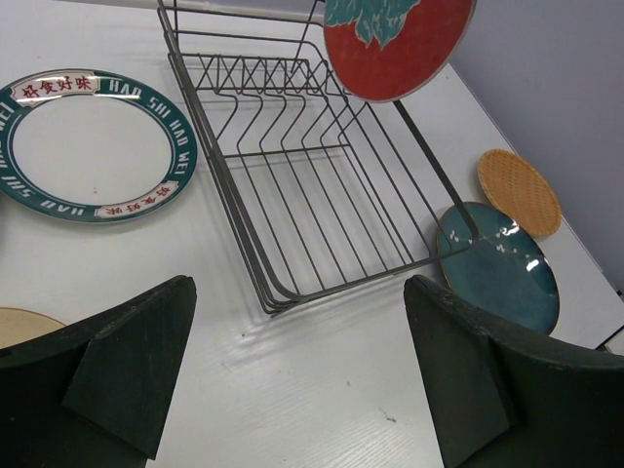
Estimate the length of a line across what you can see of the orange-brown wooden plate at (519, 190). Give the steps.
True size ≈ 18.0 cm
Edges: (481, 155), (557, 230)
Size in the image = sqrt((557 - 481)^2 + (230 - 155)^2) = 107 px
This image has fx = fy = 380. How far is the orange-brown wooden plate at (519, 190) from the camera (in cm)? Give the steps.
Depth = focal length * true size / size in the image = 380 * 18.0 / 107 = 63.9 cm
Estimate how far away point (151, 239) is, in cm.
38.4
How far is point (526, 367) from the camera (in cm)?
6.7
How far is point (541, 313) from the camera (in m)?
0.526
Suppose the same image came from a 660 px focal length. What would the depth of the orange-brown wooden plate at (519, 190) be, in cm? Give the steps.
Depth = focal length * true size / size in the image = 660 * 18.0 / 107 = 111.0 cm
